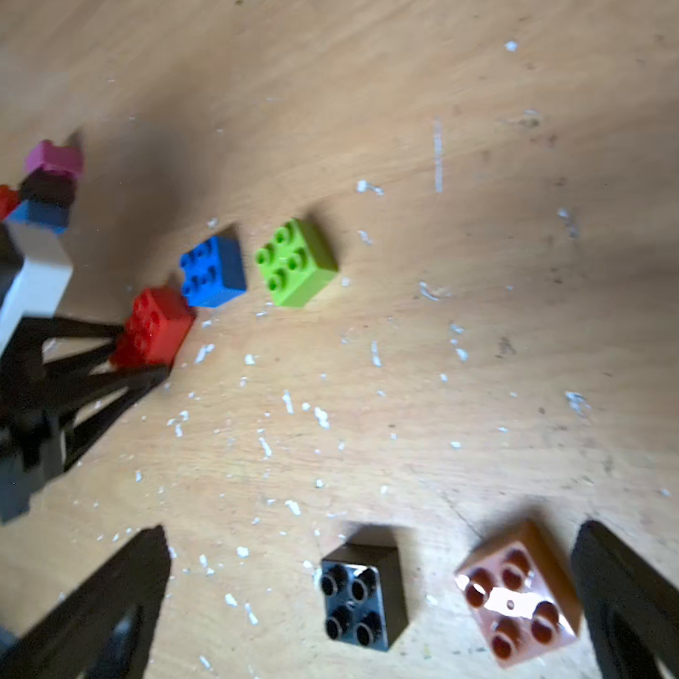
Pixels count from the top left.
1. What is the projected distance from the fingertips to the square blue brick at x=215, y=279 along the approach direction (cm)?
16.5 centimeters
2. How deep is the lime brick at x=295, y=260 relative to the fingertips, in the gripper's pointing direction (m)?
0.138 meters
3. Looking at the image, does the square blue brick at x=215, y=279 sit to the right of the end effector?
no
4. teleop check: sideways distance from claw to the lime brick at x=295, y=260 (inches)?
left by 1.3 inches
